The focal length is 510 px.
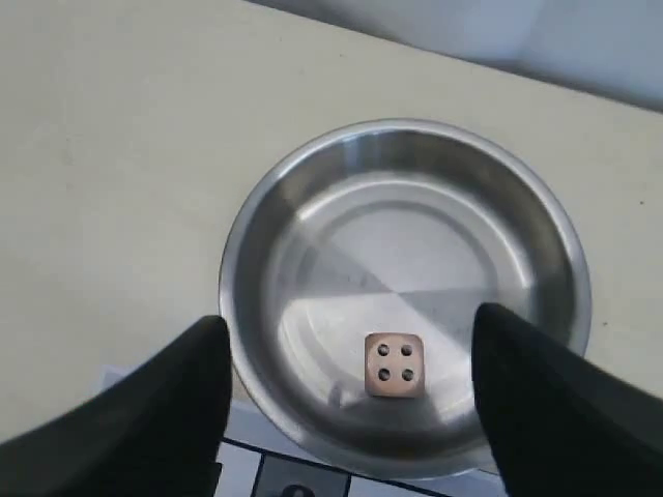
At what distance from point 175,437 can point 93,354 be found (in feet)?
0.789

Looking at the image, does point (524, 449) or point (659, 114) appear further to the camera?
point (659, 114)

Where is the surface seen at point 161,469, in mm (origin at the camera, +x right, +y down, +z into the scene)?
(-25, 36, 77)

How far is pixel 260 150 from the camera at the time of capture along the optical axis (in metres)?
0.331

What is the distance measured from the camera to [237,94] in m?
0.348

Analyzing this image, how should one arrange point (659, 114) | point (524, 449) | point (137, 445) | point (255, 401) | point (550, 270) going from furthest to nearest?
point (659, 114) → point (550, 270) → point (255, 401) → point (524, 449) → point (137, 445)

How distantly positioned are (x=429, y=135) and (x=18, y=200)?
26.3cm

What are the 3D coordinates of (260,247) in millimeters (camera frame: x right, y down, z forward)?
(-38, 11, 279)

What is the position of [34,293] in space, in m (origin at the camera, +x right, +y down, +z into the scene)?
(-0.178, 0.039, 0.310)

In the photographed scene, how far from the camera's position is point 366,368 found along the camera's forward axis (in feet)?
0.820

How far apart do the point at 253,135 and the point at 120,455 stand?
0.287 metres

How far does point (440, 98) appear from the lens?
1.091 ft

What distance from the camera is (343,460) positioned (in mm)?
222

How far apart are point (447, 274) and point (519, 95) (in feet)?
0.425

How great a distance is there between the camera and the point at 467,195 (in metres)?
0.297

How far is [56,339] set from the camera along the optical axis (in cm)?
29.9

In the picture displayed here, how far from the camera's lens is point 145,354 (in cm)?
29.1

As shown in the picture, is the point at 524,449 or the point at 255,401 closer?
the point at 524,449

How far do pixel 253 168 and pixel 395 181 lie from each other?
0.299 ft

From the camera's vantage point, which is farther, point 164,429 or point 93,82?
point 93,82

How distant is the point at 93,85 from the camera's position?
359 millimetres

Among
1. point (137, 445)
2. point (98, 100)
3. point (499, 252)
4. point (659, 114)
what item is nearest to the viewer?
point (137, 445)

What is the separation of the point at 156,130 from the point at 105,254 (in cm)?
8.8
